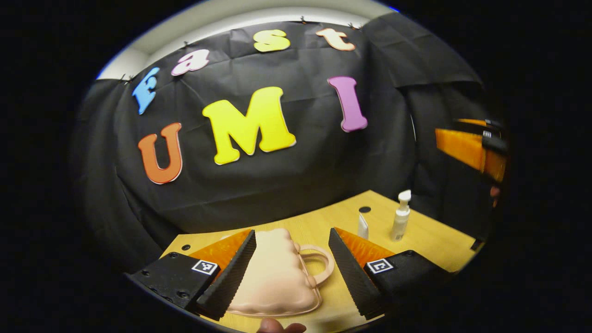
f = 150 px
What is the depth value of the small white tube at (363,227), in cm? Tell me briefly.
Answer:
Around 26.9cm.
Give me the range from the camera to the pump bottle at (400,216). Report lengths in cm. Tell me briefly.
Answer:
About 28.4cm.
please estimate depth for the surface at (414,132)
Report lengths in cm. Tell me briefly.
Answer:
Depth: 63.5cm.
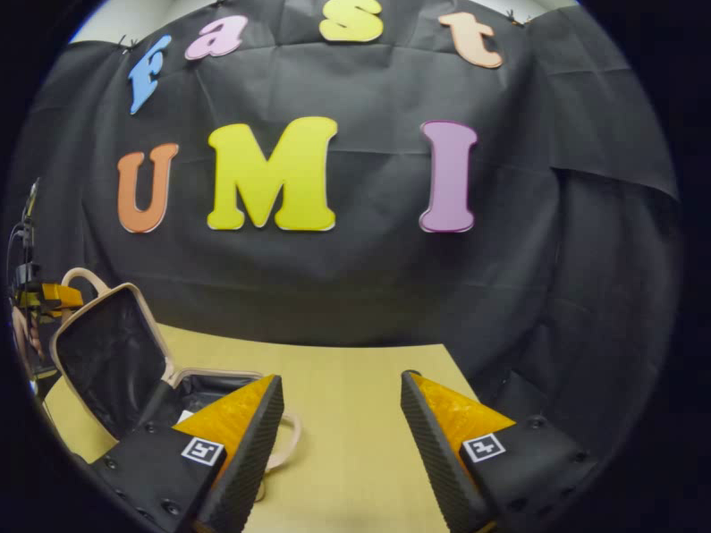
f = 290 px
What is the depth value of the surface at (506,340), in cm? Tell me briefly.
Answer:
Around 86.2cm.
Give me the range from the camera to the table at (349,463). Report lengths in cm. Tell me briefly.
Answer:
About 41.4cm.
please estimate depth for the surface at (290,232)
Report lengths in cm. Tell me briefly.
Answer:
Depth: 76.3cm.
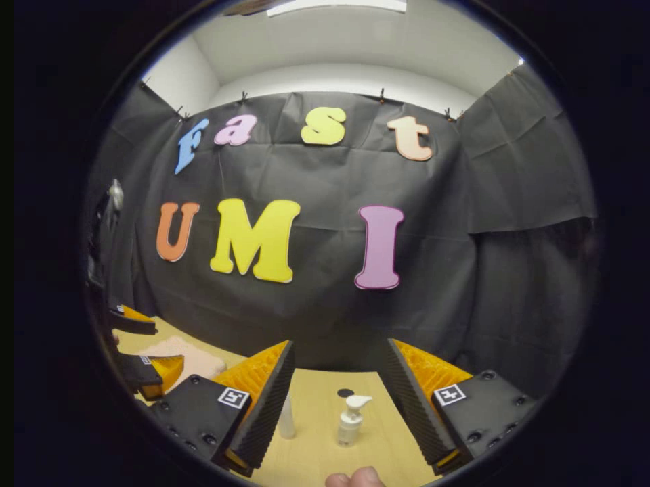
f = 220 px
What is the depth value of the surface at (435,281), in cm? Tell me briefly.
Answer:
Around 75.0cm.
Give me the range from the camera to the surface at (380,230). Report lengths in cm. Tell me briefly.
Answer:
About 76.2cm.
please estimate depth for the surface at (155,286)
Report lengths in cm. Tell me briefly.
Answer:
Depth: 85.6cm.
